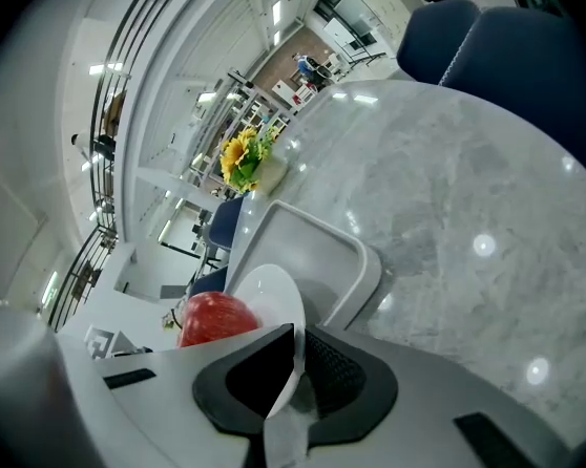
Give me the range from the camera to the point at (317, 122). 40.5 cm.
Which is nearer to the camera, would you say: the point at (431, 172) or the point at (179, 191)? The point at (431, 172).
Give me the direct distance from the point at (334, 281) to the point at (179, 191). 332.9 cm.
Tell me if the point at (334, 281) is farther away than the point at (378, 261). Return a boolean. True
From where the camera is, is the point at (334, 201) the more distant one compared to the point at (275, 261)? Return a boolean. False
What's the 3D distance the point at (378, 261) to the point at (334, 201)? 10.9 cm.
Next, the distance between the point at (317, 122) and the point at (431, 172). 39.6 cm.
